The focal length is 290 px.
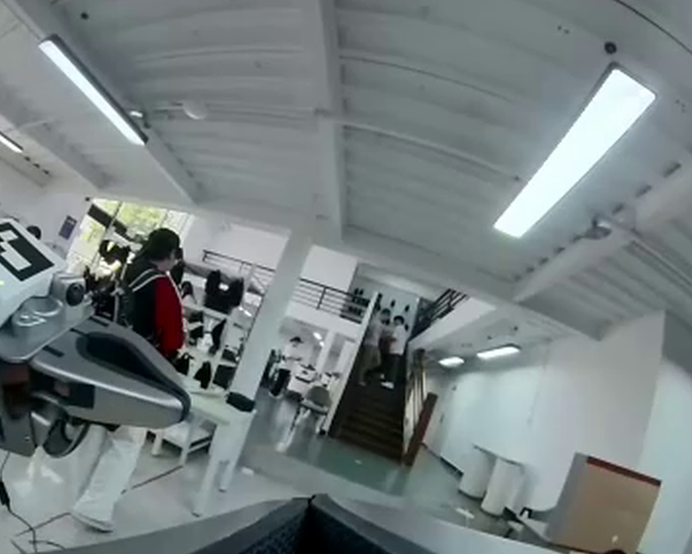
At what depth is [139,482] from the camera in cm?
152.3

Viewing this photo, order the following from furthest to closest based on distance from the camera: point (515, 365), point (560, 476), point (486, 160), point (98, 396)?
point (515, 365) > point (560, 476) > point (486, 160) > point (98, 396)

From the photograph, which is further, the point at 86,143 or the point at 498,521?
the point at 86,143

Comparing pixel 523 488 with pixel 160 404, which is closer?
pixel 160 404

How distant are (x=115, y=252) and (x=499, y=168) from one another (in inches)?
145.85

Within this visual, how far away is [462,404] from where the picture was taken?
485.1 centimetres

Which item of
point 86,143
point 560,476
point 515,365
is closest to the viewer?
point 560,476

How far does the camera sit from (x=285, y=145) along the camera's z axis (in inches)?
100.36

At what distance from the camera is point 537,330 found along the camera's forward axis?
398.9 centimetres

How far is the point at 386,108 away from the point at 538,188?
104.8 cm

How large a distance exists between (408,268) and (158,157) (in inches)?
115.84

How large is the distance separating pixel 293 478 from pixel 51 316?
3245 millimetres

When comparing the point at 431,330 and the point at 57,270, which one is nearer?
the point at 57,270

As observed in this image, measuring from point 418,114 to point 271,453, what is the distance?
3300 mm

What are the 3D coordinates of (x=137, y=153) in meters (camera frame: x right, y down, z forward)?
(-2.453, -1.634, 3.123)

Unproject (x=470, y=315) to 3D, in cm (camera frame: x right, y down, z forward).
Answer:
(176.7, 48.4, 403.3)

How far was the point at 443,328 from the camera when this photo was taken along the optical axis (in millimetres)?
4490

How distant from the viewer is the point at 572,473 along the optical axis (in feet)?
4.80

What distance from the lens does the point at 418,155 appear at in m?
2.17

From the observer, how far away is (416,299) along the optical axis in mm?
4874

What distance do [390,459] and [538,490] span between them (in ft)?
6.93

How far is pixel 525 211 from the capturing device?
162.7 centimetres

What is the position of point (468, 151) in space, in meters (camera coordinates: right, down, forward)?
(0.822, -0.870, 1.958)
